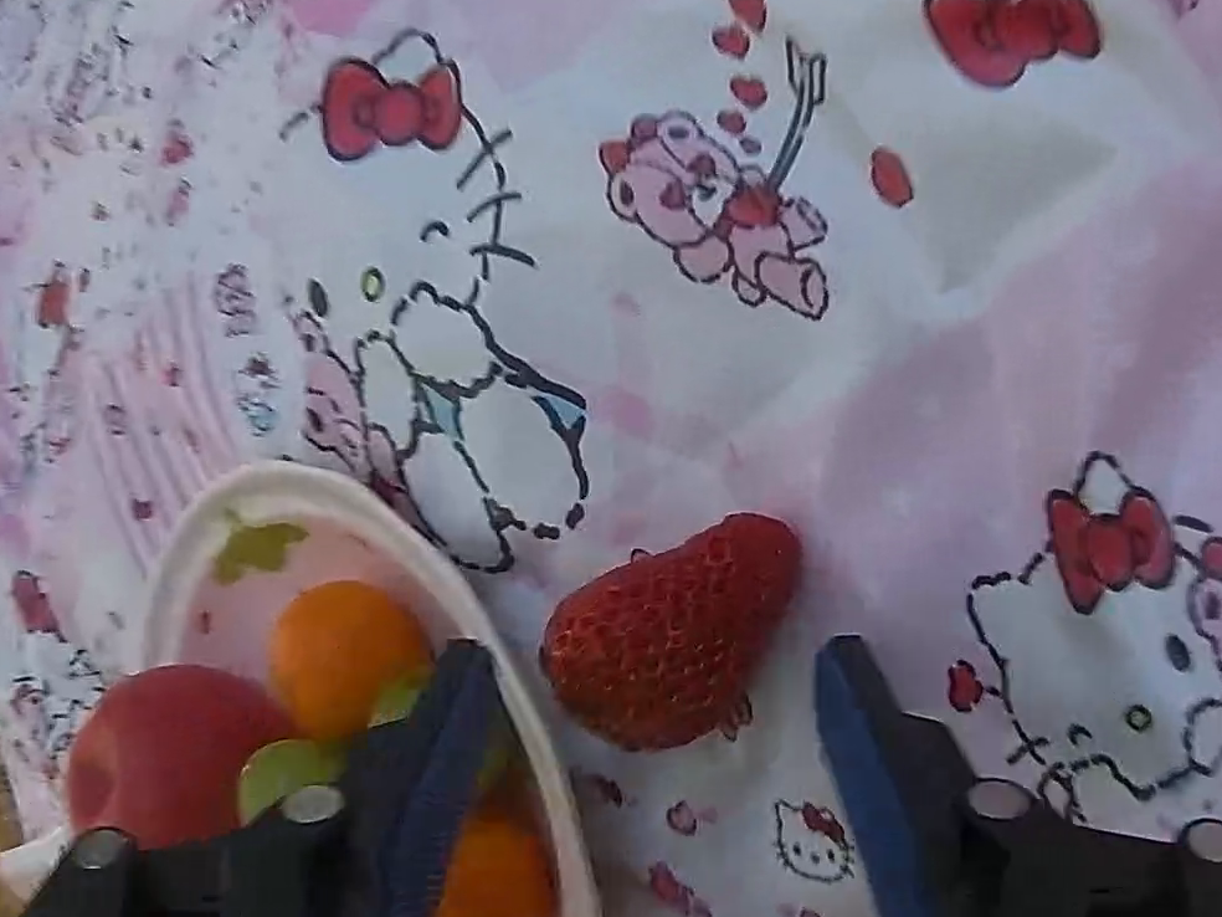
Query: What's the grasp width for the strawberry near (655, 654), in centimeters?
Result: That'd be about 3.2 cm.
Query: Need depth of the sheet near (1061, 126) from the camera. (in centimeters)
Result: It's 9.9 cm away.
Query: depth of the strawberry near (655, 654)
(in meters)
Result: 0.121 m.
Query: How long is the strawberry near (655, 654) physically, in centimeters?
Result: I make the strawberry near (655, 654) about 4.5 cm.
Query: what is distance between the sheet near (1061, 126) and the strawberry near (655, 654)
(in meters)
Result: Best guess: 0.107 m.
